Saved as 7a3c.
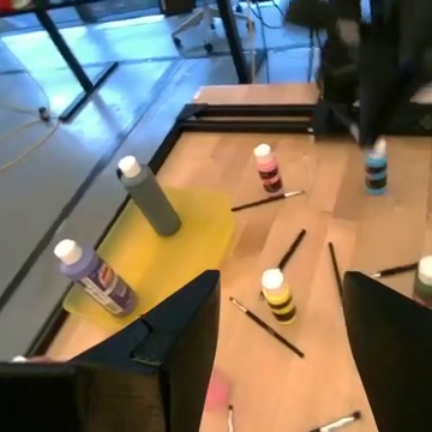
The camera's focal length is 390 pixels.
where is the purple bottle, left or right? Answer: Left
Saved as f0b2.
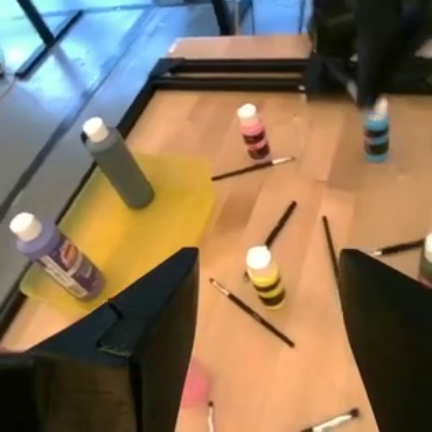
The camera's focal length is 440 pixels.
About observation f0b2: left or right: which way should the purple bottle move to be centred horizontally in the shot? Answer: Right
